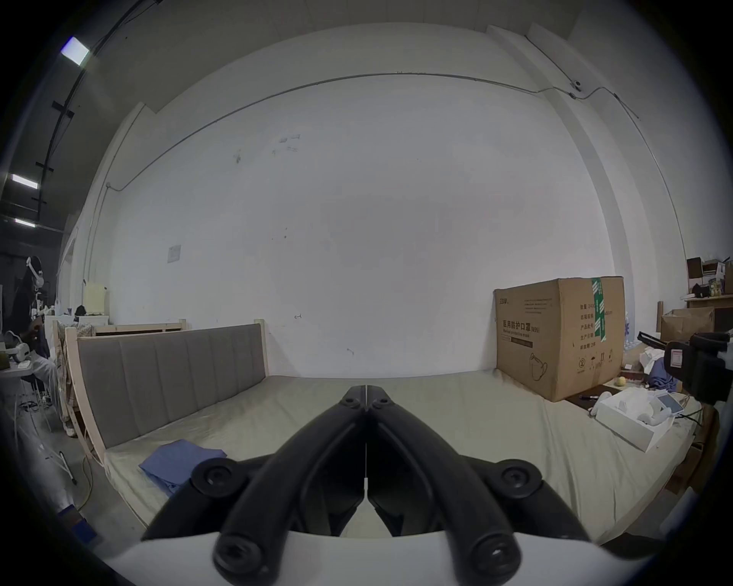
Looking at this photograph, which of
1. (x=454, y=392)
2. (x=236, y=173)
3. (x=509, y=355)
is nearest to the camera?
(x=454, y=392)

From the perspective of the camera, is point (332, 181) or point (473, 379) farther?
point (332, 181)

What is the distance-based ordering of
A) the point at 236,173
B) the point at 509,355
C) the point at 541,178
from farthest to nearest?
the point at 236,173, the point at 541,178, the point at 509,355

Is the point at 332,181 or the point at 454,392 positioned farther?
the point at 332,181

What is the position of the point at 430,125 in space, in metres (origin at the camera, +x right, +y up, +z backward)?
(0.508, 1.343, -1.338)

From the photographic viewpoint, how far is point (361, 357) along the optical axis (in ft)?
4.251

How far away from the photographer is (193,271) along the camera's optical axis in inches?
58.46

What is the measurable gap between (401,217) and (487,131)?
1.159 meters

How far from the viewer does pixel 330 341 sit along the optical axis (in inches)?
52.08

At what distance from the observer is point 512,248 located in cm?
122.1

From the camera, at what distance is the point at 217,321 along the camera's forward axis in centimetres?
142.4

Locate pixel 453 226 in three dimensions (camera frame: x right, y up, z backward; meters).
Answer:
(0.553, 0.431, -1.280)

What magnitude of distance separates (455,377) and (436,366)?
0.141 m

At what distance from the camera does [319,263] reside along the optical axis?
136.2 cm

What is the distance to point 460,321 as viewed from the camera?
4.079ft

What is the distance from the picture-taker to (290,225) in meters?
1.405

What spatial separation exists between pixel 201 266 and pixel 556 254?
278.1 cm

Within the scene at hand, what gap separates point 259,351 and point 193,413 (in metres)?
0.642

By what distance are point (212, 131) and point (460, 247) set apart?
295.0cm

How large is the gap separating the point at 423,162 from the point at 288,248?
1130mm

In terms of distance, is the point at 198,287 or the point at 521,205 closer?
the point at 521,205

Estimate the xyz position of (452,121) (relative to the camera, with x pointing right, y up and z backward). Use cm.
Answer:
(70.5, 141.6, -131.9)

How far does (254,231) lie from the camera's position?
4.713 feet
